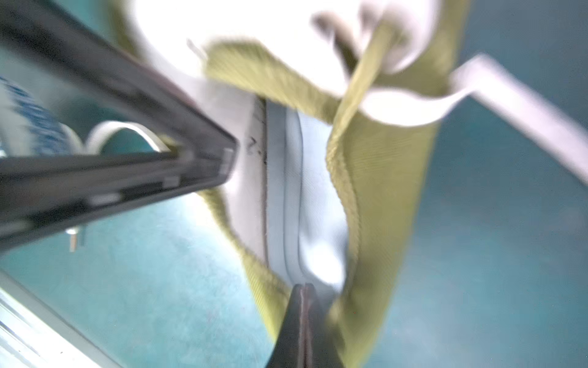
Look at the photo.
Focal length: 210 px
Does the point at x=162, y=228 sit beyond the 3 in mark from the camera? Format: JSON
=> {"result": true}
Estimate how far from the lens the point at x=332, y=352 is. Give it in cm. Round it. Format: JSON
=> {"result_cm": 6}
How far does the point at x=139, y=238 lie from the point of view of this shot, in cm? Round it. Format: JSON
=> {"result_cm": 18}
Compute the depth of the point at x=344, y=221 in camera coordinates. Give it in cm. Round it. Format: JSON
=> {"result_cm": 14}
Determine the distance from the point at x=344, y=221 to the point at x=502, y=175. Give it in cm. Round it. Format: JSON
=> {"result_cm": 10}
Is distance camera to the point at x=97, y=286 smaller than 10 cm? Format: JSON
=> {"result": false}
